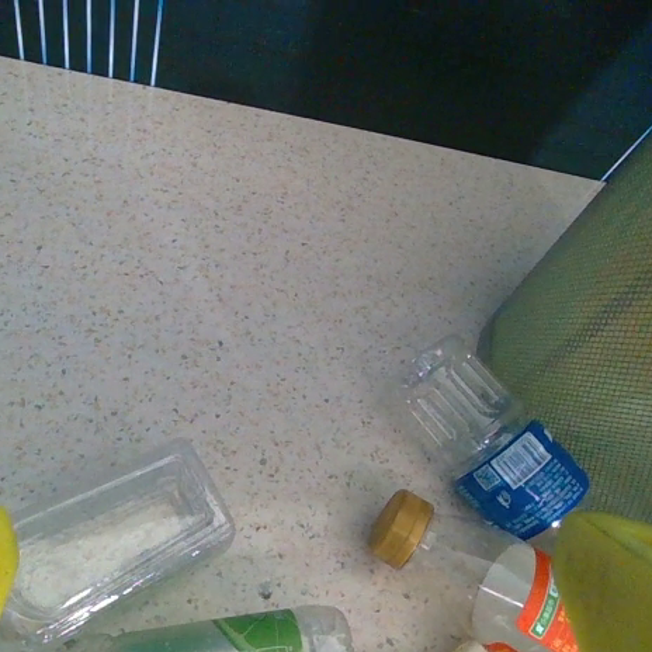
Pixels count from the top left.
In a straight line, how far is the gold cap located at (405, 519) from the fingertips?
212mm
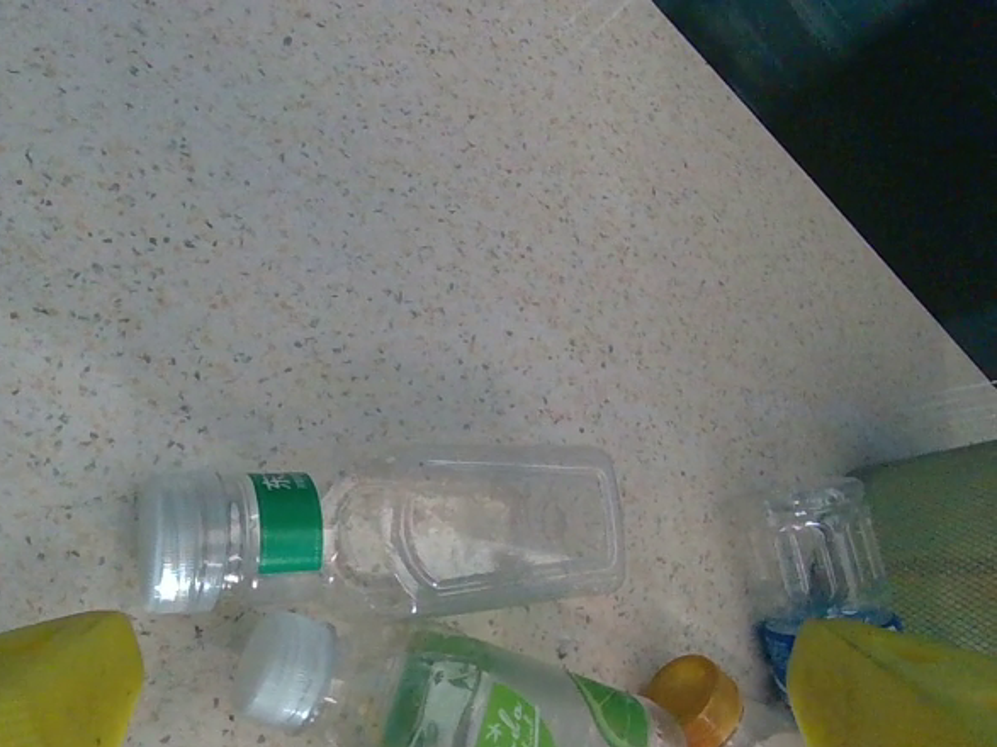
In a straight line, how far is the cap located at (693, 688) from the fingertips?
241mm
